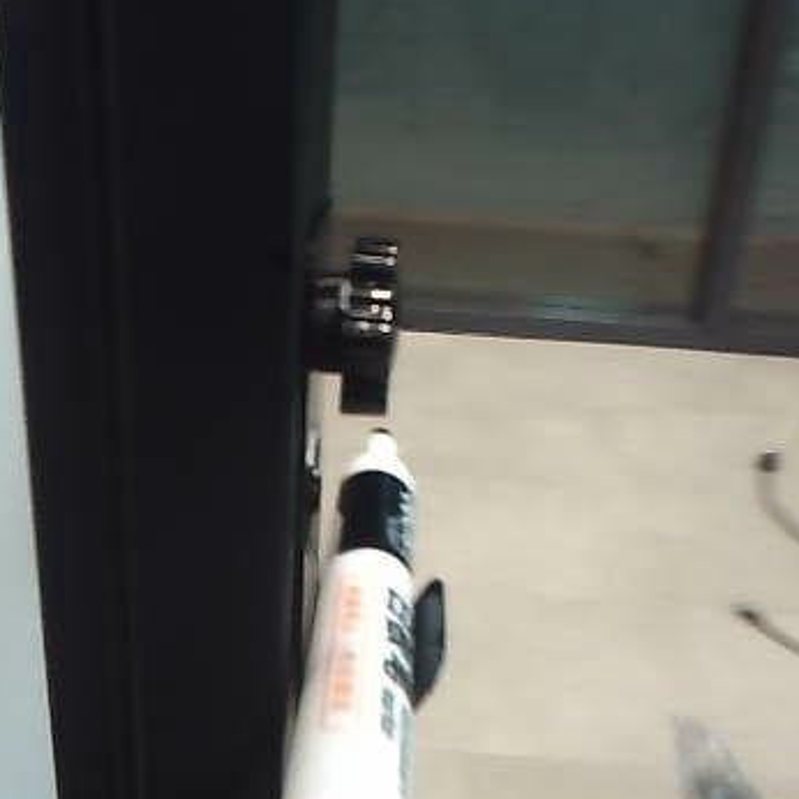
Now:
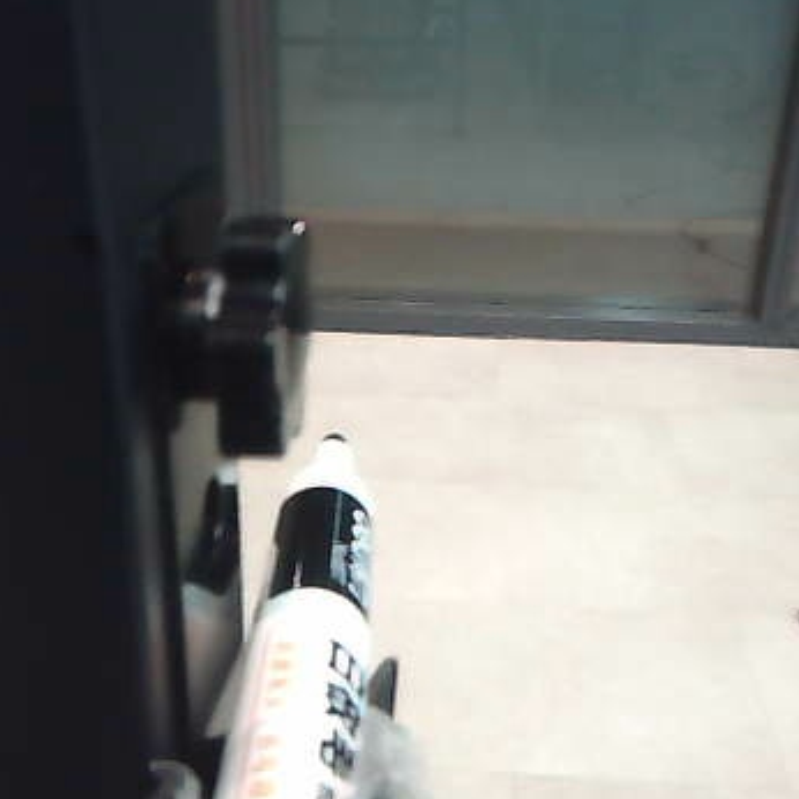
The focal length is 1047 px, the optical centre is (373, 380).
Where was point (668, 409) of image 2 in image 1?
[614, 409]
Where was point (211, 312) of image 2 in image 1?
[344, 309]
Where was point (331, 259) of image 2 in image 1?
hidden
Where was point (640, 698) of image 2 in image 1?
[586, 686]
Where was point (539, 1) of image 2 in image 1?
[497, 8]
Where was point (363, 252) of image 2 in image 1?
hidden
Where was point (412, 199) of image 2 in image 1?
[369, 199]
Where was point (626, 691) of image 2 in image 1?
[572, 679]
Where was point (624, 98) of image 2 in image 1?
[577, 105]
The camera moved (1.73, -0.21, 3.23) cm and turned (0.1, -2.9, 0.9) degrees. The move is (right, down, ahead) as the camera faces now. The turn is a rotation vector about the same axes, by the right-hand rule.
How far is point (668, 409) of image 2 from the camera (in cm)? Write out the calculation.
Match in image 1: (614, 409)
Lens distortion: small
Without the rotation = (614, 409) rotated by (-0.1, 2.9, -0.9) degrees = (671, 407)
Disparity in x = 671 - 668 = 3 px, too small to triangulate
Estimated depth: about 199.3 cm
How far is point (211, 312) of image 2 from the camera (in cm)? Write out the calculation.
Match in image 1: (344, 309)
Lens distortion: small
Without the rotation = (344, 309) rotated by (-0.1, 2.9, -0.9) degrees = (396, 311)
Disparity in x = 396 - 211 = 185 px
Pixels from centre = 396 - 373 = 23 px
Depth = (focal length * move right - pixels from centre * move ahead) / disparity = (1047 * 1.73 - 23 * 3.23) / 185 = (1811.31 - 74.29) / 185 = 1737.02 / 185 = 9.4 cm
